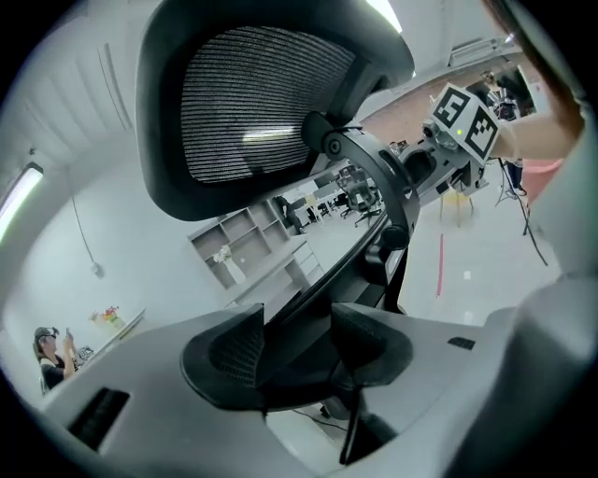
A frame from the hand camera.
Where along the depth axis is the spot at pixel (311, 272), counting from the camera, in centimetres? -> Roughly 140.3 centimetres.
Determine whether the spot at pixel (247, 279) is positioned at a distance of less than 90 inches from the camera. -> Yes.
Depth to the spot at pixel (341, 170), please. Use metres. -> Roughly 2.191 metres.
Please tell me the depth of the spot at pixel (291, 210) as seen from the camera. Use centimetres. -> Roughly 435.4 centimetres.
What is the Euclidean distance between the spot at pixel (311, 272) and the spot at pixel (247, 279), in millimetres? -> Roughly 628 millimetres.
